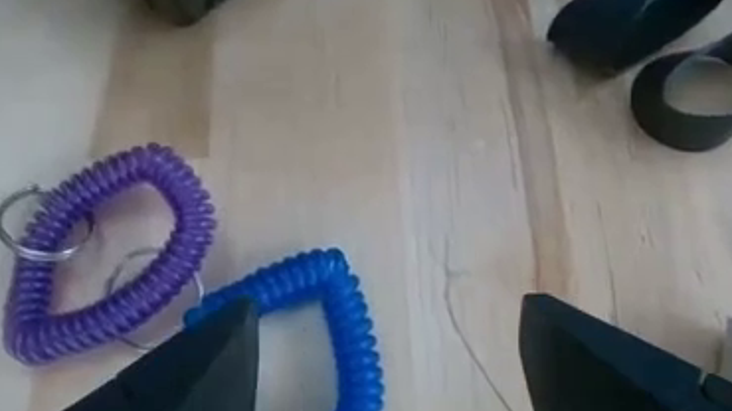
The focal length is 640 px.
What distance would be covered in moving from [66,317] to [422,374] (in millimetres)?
82

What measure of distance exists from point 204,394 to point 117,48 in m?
0.134

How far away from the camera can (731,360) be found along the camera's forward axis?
154mm

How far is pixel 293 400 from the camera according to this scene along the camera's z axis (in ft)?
0.482

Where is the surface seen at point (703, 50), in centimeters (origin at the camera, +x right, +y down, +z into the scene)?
(8.9, -4.1, 17.2)

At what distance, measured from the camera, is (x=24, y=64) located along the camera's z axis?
172mm

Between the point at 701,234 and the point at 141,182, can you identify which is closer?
the point at 141,182

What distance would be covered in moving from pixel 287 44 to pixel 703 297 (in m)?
0.130

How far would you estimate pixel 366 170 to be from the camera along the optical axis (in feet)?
0.560

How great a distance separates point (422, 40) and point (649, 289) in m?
0.092

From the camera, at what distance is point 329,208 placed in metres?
0.166

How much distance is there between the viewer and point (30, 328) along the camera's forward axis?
13.8 centimetres

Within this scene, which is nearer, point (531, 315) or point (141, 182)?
point (531, 315)

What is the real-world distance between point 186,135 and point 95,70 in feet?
0.108

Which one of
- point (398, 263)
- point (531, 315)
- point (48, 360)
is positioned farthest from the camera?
point (398, 263)

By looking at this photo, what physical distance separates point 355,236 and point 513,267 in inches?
1.62

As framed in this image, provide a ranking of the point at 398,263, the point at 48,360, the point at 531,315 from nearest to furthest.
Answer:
1. the point at 531,315
2. the point at 48,360
3. the point at 398,263

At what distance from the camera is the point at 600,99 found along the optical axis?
0.187m

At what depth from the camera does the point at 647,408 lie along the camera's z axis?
0.233ft

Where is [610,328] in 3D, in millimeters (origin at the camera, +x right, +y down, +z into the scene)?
(34, 17, 91)

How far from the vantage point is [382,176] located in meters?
0.171

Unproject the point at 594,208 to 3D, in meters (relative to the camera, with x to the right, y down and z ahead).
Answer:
(0.061, 0.001, 0.174)

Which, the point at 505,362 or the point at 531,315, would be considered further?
the point at 505,362
